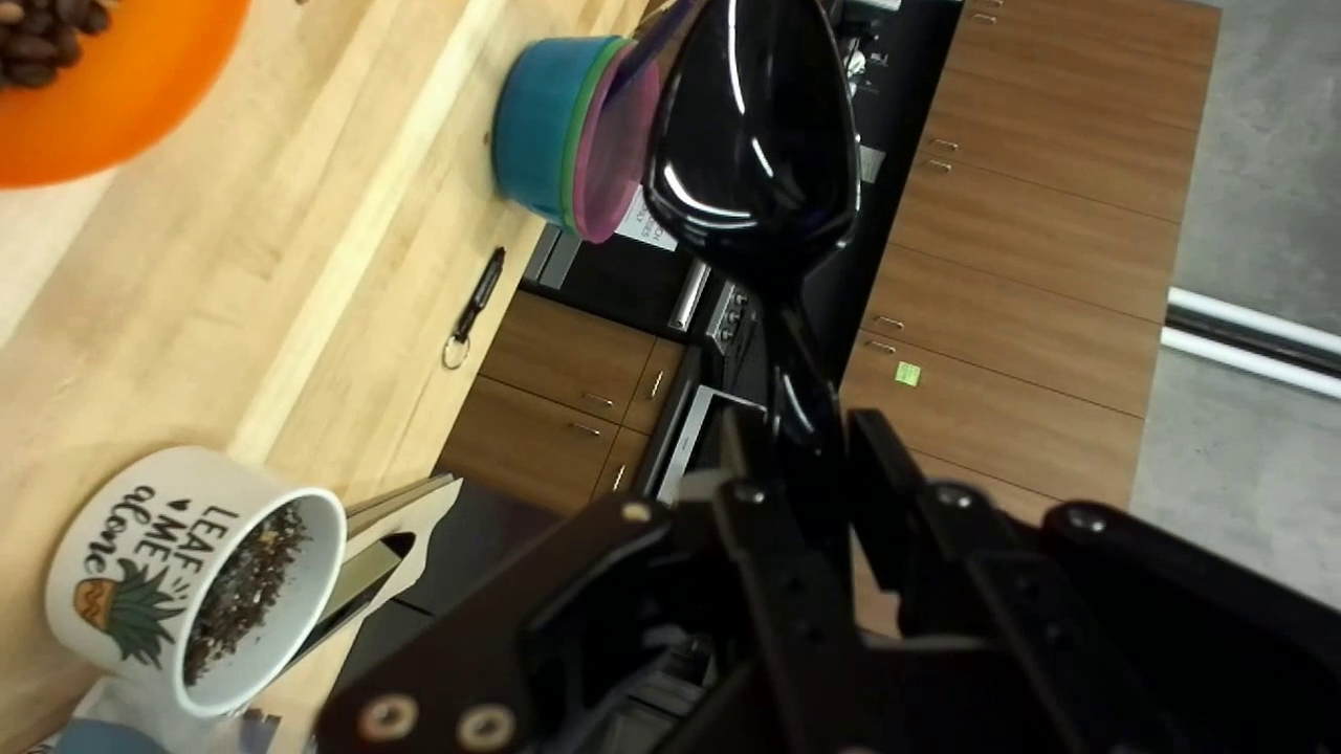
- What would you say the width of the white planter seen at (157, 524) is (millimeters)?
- 90 mm
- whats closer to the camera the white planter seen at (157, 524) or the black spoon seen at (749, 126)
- the black spoon
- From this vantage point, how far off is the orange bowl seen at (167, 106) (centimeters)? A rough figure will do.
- 18 cm
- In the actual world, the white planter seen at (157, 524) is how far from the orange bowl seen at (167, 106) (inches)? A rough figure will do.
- 5 in
